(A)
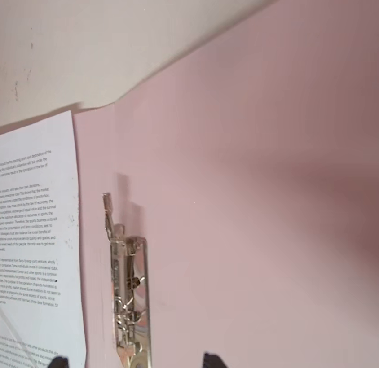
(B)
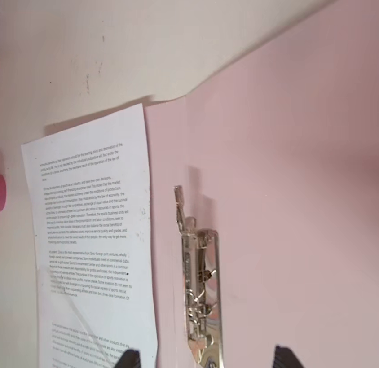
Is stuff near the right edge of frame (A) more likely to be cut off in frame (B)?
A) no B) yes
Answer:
B)
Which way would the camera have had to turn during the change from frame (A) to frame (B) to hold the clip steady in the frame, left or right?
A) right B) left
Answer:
A)
